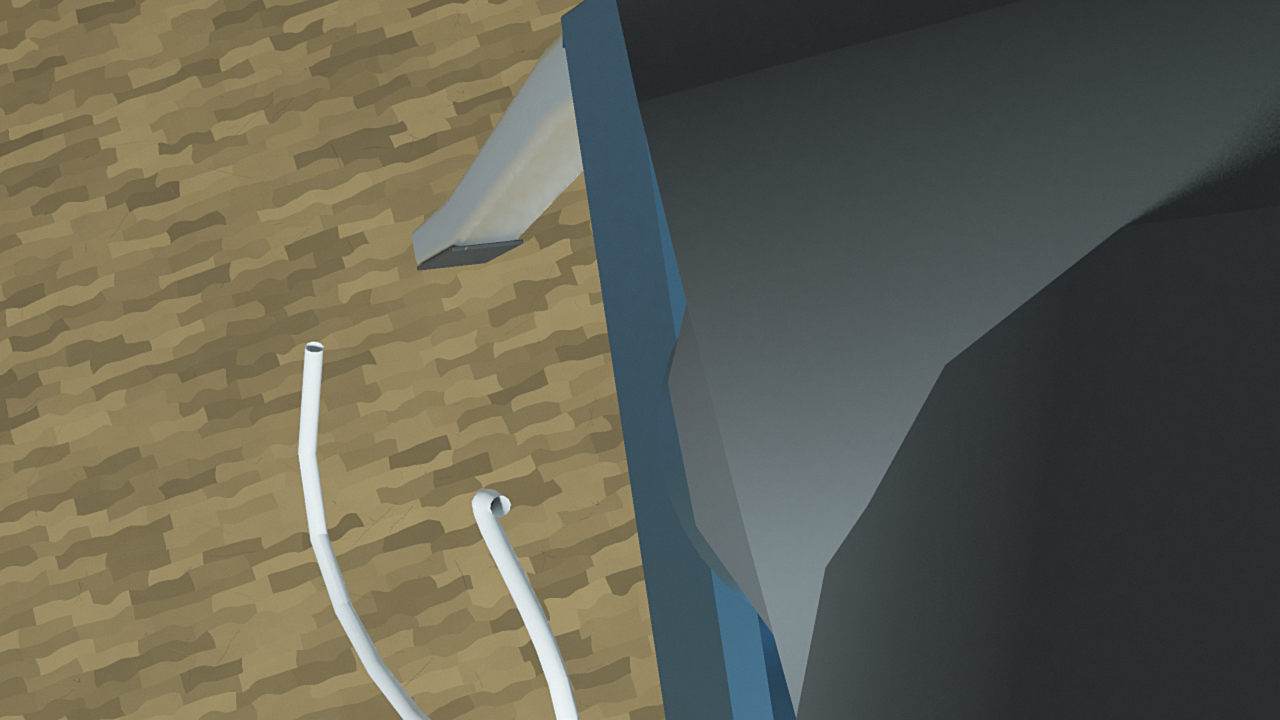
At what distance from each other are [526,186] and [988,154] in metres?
0.26

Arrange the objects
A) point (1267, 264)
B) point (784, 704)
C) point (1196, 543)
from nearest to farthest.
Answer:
point (1196, 543), point (1267, 264), point (784, 704)

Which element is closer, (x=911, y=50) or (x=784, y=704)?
(x=911, y=50)

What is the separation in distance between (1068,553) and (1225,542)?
0.041ft

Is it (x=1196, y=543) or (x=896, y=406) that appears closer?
(x=1196, y=543)

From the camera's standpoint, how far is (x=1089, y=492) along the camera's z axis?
0.29 meters

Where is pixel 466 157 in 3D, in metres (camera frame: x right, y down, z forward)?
(-0.090, -0.105, 1.849)

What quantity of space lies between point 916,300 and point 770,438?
0.059 feet

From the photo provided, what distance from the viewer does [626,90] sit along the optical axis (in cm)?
47.5

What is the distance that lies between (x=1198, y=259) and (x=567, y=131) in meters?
0.24

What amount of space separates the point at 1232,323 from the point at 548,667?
30.2 centimetres

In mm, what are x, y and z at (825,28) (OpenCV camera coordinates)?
(17, -31, 337)

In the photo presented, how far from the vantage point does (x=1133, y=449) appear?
0.967 feet

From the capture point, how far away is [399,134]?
6.118 feet

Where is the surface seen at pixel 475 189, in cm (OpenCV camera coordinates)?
(-2.7, -2.8, 58.5)

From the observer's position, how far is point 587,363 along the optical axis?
177.0 cm

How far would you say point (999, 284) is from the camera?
32.0 centimetres

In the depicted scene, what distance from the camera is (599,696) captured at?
1673 mm

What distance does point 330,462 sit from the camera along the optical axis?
1766 mm

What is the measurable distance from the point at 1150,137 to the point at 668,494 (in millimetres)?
166

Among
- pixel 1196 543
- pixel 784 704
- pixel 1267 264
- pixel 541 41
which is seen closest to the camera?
pixel 1196 543

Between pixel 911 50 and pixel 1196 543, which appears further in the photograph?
pixel 911 50

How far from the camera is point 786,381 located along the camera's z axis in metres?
0.32
